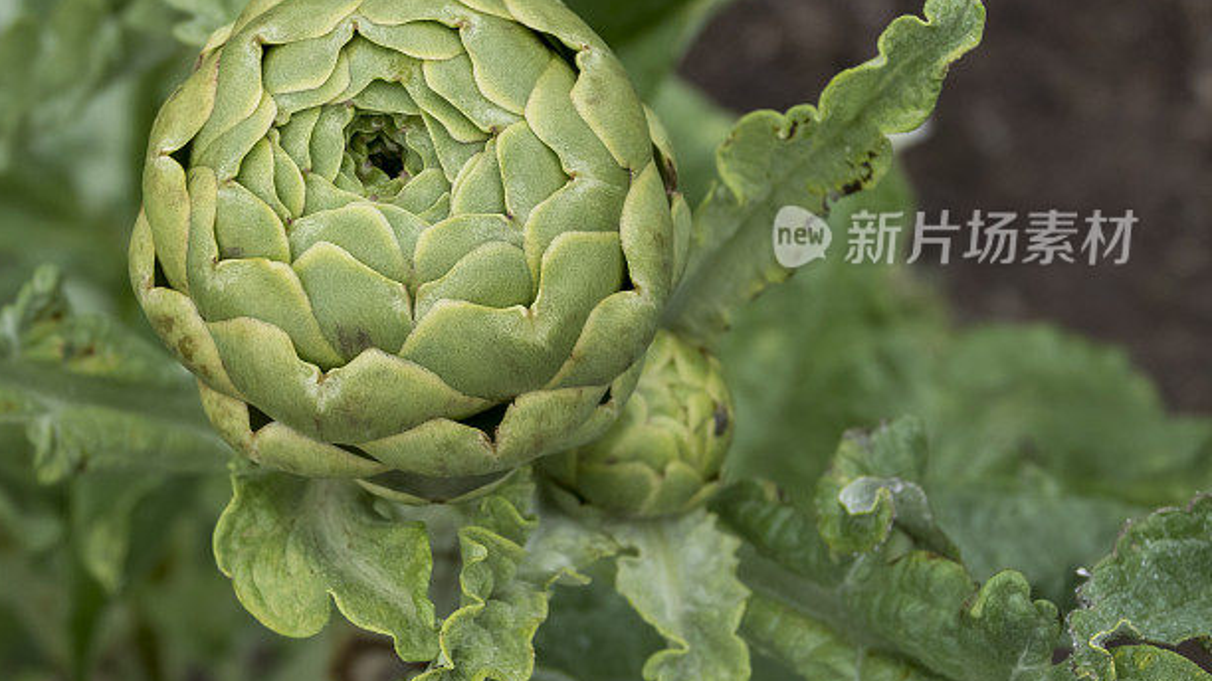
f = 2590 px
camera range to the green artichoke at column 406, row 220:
46 centimetres
